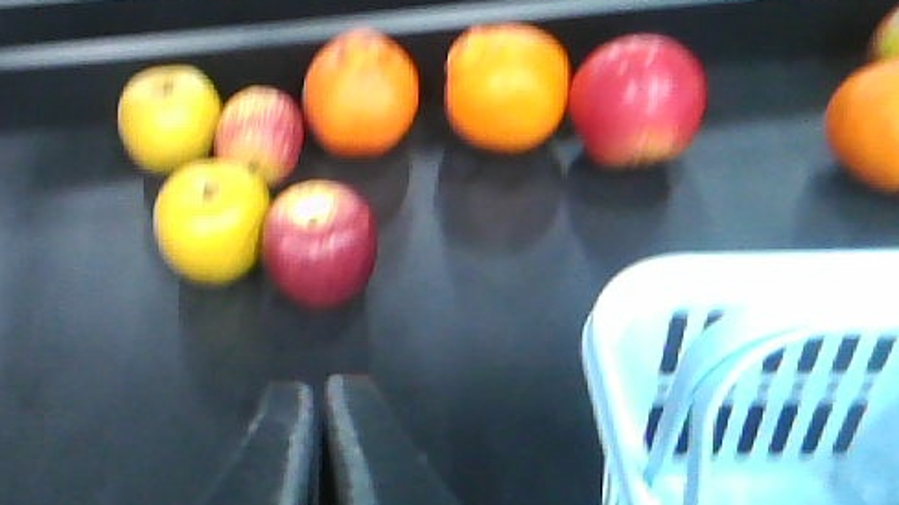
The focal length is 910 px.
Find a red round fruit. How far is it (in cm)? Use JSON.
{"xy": [640, 87], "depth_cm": 64.6}
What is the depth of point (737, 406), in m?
0.468
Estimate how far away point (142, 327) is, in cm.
61.8
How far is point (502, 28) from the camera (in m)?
0.747
